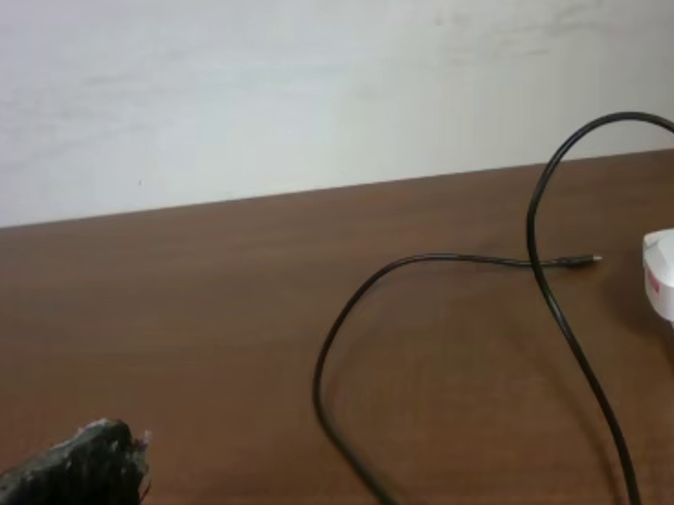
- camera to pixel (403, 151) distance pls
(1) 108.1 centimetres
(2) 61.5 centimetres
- 2
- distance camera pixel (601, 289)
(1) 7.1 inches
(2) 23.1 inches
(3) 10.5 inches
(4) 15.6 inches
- 4
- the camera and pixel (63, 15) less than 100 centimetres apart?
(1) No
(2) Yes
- 2
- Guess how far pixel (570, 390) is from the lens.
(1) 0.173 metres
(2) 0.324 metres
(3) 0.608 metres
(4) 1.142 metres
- 2
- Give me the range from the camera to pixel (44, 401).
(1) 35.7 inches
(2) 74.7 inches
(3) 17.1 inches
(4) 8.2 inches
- 3
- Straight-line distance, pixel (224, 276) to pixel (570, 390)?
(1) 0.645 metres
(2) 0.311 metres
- 2
